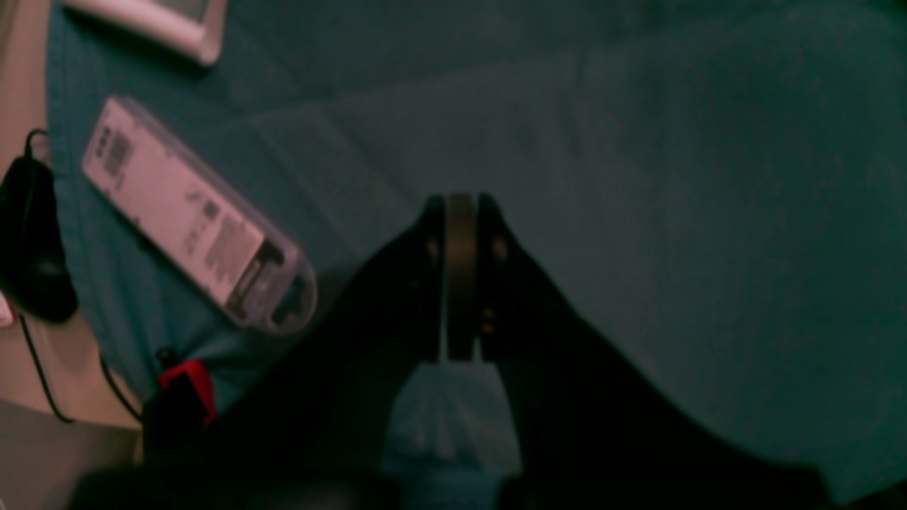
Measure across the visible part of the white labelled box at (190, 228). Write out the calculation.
Physical size: about 4.8 cm
Opposite edges: (166, 257), (229, 186)
Size in pixels = sqrt((229 - 166)^2 + (257 - 186)^2) = 95 px
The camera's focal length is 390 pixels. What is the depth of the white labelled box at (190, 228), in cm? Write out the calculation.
Distance from the camera = focal length * physical size / size in pixels = 390 * 4.8 / 95 = 19.7 cm
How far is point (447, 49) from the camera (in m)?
0.149
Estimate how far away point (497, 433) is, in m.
0.170
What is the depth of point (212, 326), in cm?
21.4
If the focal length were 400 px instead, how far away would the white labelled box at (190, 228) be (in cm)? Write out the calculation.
Distance from the camera = focal length * physical size / size in pixels = 400 * 4.8 / 95 = 20.2 cm
